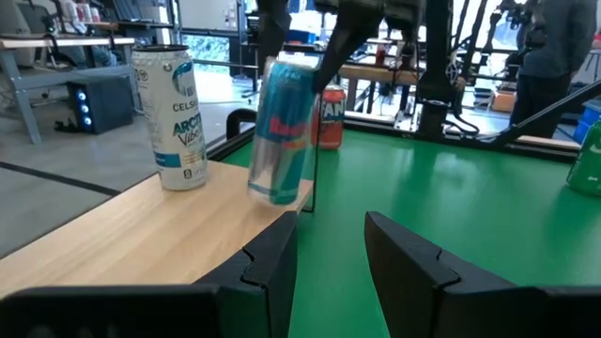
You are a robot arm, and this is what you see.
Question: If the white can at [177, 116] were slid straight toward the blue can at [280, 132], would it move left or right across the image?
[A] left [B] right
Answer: B

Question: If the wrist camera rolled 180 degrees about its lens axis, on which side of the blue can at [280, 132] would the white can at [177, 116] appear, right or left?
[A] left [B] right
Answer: B

